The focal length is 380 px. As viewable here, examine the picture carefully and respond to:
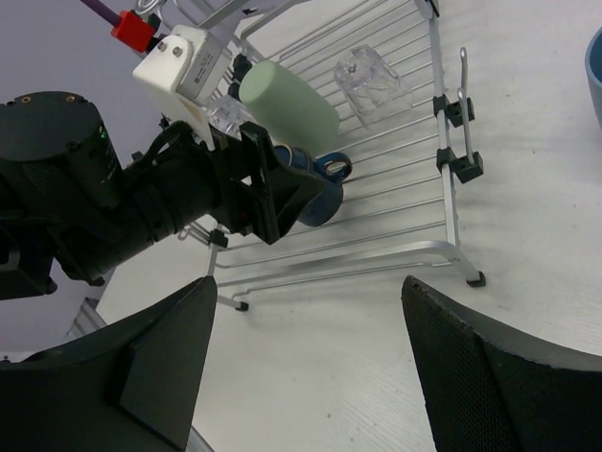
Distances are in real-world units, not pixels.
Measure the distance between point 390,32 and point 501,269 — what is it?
0.37 metres

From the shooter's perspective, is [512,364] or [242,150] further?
[242,150]

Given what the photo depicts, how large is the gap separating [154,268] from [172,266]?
0.05m

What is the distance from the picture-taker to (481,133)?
380 millimetres

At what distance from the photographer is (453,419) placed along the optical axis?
0.09m

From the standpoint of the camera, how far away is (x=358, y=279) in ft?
1.33

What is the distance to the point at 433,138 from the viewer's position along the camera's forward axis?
41.4 cm

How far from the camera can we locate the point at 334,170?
0.45 m

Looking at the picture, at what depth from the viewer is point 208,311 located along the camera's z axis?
0.450 feet

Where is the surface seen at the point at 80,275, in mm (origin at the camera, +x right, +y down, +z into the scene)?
(-142, 32, 243)

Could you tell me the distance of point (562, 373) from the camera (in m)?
0.05

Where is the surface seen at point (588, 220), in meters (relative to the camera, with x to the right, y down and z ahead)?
(0.232, -0.005, 0.295)

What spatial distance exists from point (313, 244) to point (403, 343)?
0.539 ft

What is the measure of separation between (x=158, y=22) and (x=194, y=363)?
0.44m

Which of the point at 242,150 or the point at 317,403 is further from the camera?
the point at 317,403

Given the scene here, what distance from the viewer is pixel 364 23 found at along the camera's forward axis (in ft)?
1.84

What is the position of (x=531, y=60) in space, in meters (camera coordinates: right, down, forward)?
(0.235, -0.168, 0.376)

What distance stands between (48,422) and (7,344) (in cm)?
87.4

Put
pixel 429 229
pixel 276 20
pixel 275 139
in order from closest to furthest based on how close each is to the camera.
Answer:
pixel 429 229 < pixel 275 139 < pixel 276 20

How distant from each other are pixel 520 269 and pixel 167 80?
30.5cm

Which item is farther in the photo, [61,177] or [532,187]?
[532,187]

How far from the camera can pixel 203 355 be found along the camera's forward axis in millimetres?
130

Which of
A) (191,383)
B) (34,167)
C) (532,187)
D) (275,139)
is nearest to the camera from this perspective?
(191,383)
